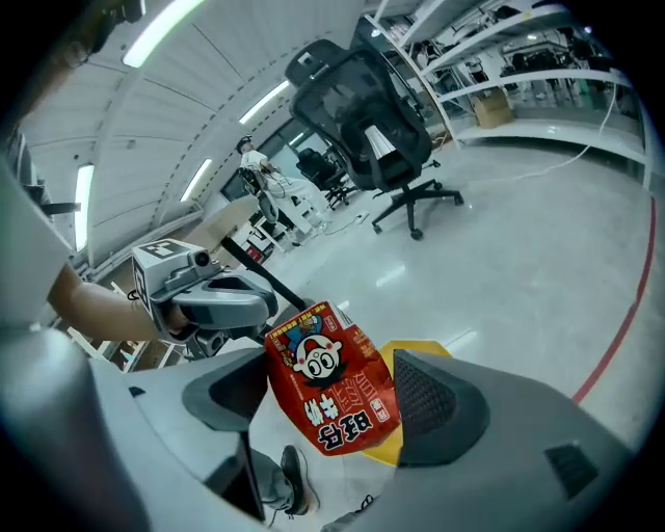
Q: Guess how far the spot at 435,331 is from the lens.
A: 50.1 cm
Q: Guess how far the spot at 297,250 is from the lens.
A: 257.8 cm
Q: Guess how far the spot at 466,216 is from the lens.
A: 73.8 cm
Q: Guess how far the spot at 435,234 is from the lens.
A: 82.5 cm
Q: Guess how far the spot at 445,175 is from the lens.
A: 118.4 cm
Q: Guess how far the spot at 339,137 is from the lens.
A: 71.9 cm
